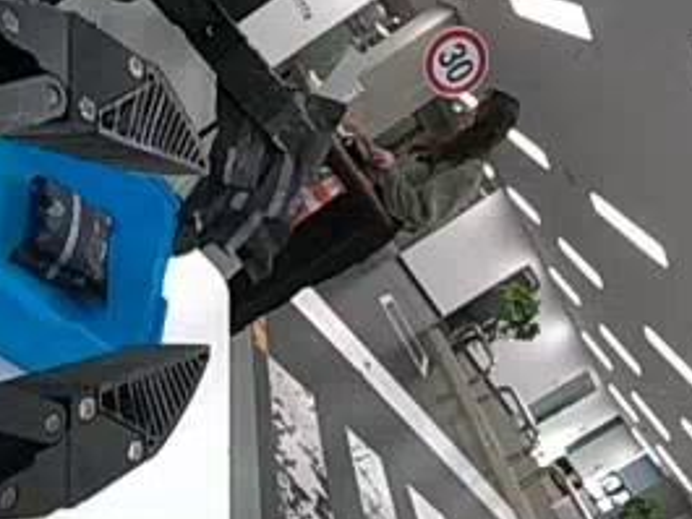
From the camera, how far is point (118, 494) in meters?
0.457

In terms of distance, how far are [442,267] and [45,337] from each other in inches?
358.99

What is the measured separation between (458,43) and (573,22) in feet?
3.275

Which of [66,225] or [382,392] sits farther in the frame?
[382,392]

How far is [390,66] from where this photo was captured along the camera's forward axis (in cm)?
601.0

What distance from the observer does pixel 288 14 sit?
7647 mm

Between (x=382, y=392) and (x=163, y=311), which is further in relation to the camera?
(x=382, y=392)

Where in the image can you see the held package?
(257,181)

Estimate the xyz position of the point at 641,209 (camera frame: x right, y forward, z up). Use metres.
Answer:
(2.673, 4.916, 0.450)

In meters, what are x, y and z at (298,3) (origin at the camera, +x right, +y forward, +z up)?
(-0.616, 7.616, 3.430)

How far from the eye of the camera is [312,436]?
9.148ft

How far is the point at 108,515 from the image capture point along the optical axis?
435 mm

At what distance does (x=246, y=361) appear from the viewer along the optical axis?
267.8 cm

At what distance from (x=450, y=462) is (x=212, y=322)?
465.0 centimetres

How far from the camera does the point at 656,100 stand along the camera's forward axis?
3.526 metres

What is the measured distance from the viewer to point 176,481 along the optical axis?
52.3cm

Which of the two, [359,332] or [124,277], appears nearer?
[124,277]

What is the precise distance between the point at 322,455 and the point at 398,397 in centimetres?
208.1
